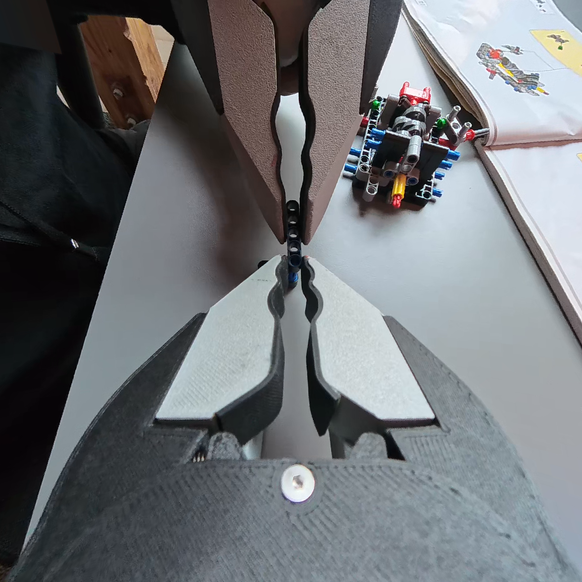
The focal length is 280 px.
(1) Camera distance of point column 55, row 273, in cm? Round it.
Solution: 18cm.
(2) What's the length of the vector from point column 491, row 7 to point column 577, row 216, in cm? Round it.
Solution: 28cm.
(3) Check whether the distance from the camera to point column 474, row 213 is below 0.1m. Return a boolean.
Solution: False
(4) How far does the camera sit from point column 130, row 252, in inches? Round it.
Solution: 7in.
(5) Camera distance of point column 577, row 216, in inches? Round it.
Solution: 8in.
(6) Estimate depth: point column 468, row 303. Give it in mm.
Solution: 177mm.
